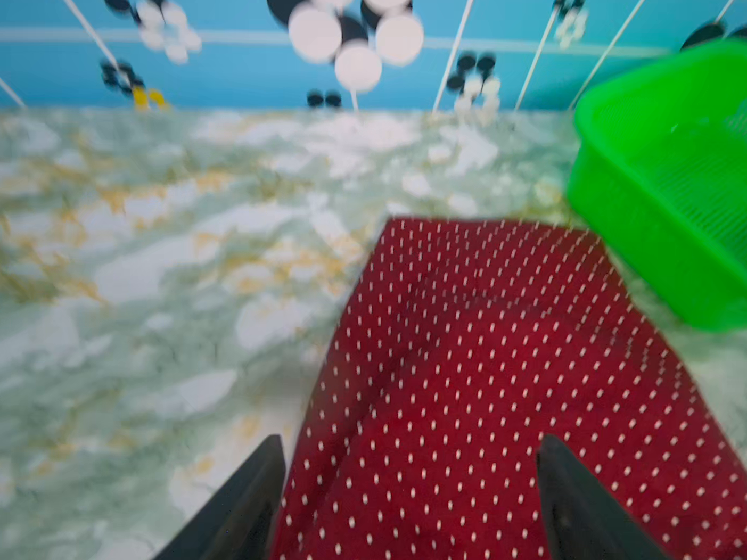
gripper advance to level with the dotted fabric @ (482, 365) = 13.6 cm.
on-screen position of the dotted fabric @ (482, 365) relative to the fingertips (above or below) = Above.
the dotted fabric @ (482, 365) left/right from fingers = Right 6.0 cm.
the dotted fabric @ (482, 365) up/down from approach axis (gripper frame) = Down 9.8 cm.
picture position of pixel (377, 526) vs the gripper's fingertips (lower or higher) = Lower.
